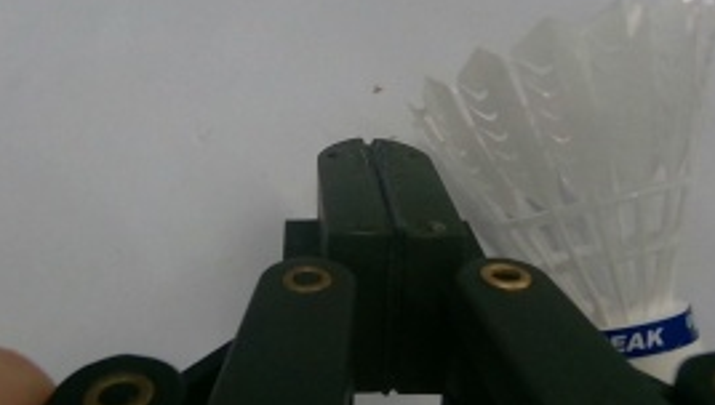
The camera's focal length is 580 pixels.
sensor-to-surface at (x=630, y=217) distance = 12.0cm
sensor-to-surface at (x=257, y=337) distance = 6.5cm
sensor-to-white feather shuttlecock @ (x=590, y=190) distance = 11.9cm
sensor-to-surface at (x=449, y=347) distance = 8.2cm
